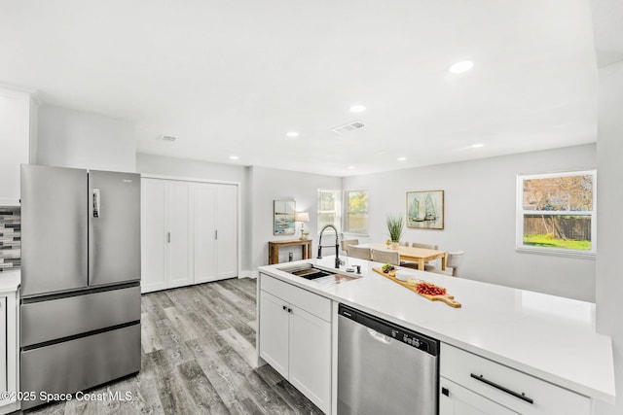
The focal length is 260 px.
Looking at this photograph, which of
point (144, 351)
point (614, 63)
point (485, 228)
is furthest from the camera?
point (485, 228)

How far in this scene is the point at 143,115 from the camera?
108 inches

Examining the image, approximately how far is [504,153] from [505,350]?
4.53m

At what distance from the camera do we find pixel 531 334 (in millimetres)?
1229

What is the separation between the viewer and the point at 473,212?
16.6 feet

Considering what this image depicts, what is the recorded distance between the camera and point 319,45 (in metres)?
1.60

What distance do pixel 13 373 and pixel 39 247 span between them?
36.6 inches

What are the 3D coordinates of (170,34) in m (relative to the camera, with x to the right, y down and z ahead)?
(-0.80, -0.99, 1.50)

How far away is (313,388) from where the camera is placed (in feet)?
6.27

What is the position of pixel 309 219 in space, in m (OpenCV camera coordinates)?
(-0.06, 0.30, 6.67)

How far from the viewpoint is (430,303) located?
1.65m

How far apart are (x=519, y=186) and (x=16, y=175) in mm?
6482

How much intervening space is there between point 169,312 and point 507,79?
472 centimetres

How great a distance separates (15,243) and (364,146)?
4174 mm

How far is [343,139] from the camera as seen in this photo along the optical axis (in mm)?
3695

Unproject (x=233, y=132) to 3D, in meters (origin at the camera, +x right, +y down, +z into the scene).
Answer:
(-1.01, -0.96, 3.37)

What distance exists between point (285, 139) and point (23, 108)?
2533mm

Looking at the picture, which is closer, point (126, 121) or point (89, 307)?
point (89, 307)

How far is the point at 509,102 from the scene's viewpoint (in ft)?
7.97

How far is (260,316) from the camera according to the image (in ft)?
8.19

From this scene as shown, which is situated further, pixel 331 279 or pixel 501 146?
pixel 501 146

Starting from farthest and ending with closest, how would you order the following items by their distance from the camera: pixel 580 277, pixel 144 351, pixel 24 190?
pixel 580 277, pixel 144 351, pixel 24 190

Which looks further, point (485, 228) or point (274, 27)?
point (485, 228)
